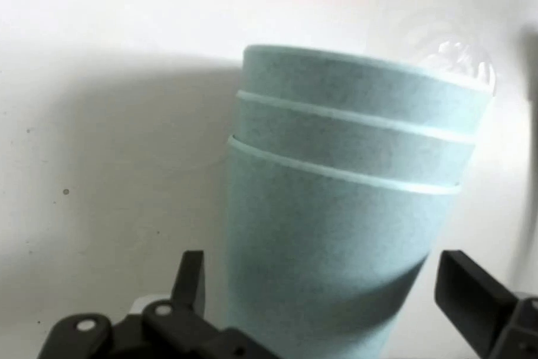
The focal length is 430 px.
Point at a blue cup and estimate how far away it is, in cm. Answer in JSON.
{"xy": [333, 228], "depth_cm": 12.4}
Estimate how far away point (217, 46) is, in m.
0.193
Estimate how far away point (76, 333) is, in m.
0.103
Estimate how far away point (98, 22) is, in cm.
18.2
